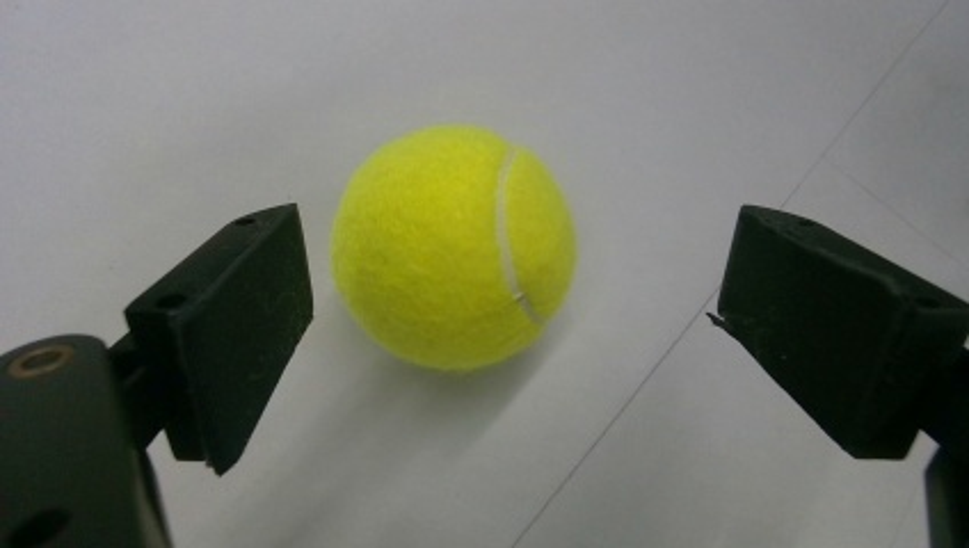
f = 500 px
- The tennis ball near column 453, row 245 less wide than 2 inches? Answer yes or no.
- No
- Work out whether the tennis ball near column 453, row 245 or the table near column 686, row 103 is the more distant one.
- The table.
